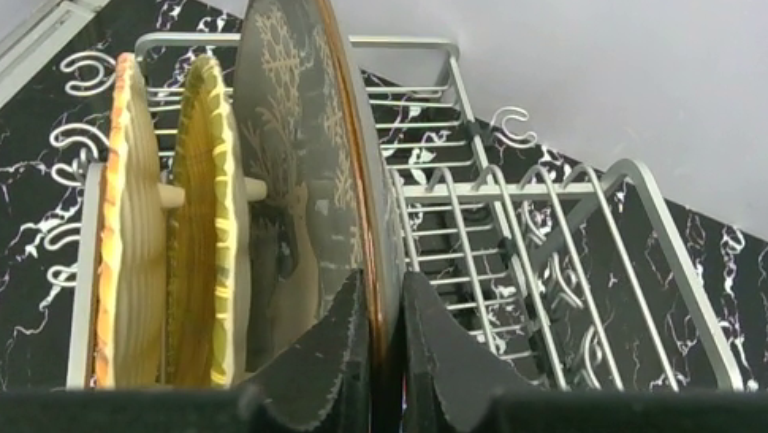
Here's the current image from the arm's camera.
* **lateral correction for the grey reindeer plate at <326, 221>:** Left.
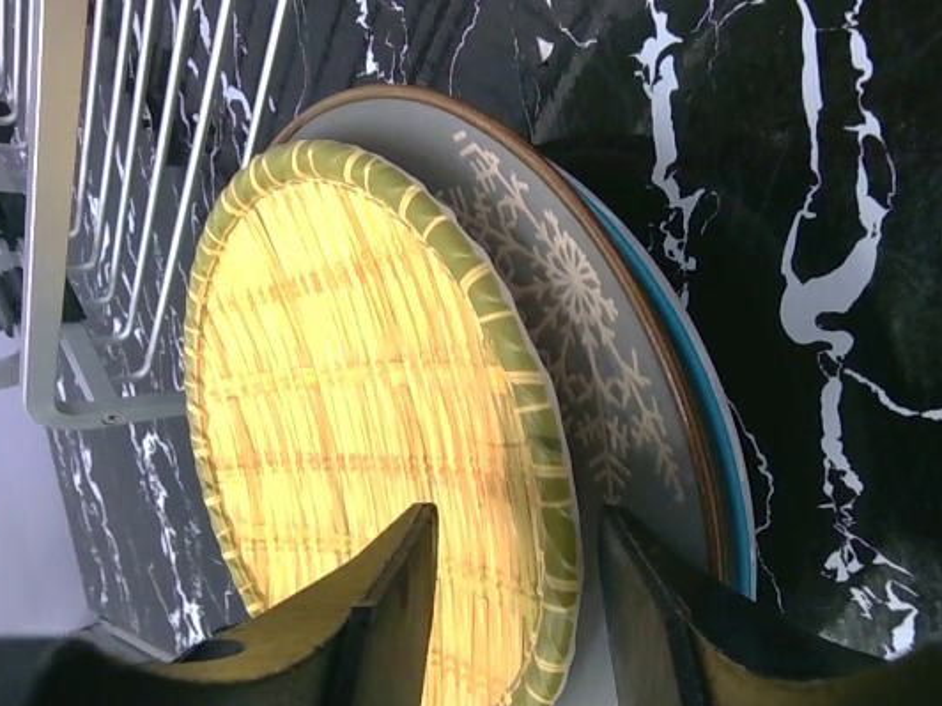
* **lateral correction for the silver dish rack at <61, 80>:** Left.
